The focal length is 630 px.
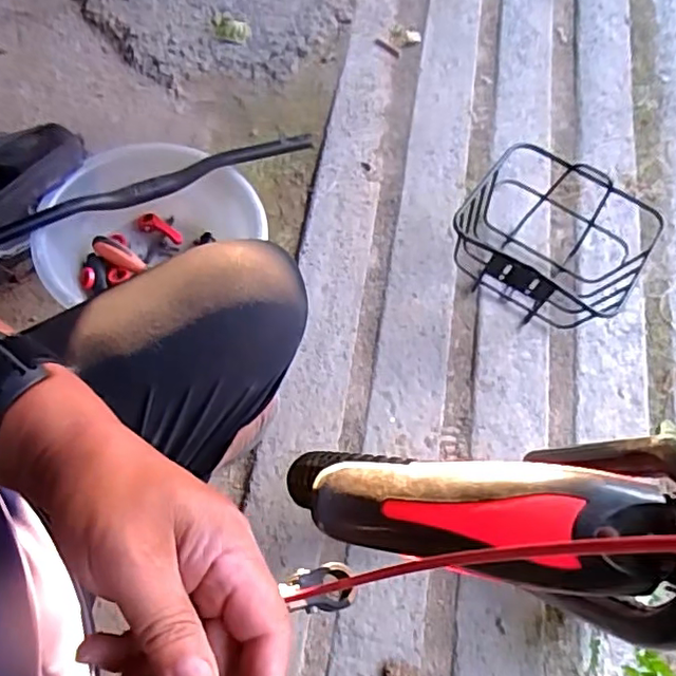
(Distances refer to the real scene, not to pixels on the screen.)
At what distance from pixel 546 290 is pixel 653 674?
51.6 centimetres

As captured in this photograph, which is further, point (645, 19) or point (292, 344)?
point (645, 19)

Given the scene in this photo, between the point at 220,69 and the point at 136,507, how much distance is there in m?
1.206

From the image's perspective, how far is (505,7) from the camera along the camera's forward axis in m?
1.426

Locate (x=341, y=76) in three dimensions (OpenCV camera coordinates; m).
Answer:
(-0.005, -0.483, 1.265)

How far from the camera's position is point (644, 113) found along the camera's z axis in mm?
1321

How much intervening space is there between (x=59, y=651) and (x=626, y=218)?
1130mm

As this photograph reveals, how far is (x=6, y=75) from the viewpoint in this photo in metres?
1.187

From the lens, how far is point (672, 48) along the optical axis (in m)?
1.434

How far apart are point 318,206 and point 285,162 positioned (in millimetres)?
115

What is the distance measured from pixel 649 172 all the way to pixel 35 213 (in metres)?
1.056

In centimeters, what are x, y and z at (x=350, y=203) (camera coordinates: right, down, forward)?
(1.2, -22.7, 114.1)

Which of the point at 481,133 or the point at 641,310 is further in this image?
the point at 481,133

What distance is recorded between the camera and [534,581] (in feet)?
1.256

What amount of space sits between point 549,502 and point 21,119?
1.141m

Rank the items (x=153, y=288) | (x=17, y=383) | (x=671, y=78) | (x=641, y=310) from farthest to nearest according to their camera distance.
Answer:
1. (x=671, y=78)
2. (x=641, y=310)
3. (x=153, y=288)
4. (x=17, y=383)

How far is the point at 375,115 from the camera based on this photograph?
4.126 ft

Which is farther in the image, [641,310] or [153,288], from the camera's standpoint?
[641,310]

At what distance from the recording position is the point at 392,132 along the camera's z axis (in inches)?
48.93

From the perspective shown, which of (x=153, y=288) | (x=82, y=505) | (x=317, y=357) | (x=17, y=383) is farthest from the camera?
(x=317, y=357)

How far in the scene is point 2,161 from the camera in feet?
3.219

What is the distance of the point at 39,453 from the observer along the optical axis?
10.14 inches

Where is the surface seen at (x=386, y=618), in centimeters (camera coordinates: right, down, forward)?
(6.1, 36.9, 80.1)
